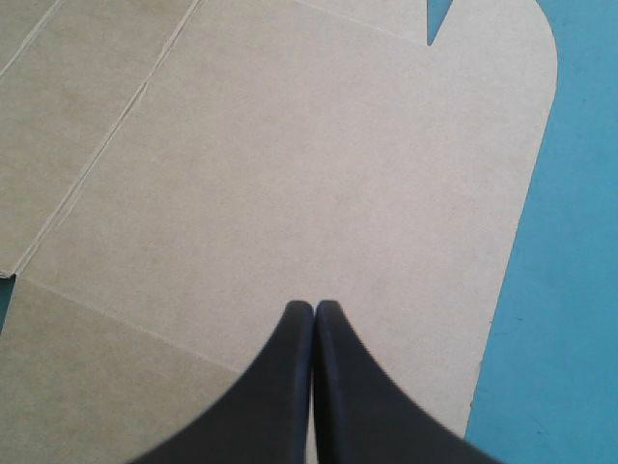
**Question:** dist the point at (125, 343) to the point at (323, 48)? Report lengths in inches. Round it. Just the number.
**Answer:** 10

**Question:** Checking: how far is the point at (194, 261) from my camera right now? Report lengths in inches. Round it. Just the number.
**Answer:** 12

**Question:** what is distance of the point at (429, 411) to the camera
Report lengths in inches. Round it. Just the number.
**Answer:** 11

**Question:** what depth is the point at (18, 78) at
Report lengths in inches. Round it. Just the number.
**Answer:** 14

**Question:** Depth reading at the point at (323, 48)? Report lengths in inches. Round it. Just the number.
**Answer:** 15

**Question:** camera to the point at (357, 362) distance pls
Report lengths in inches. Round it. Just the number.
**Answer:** 3

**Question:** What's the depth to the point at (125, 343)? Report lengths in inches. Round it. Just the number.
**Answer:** 11

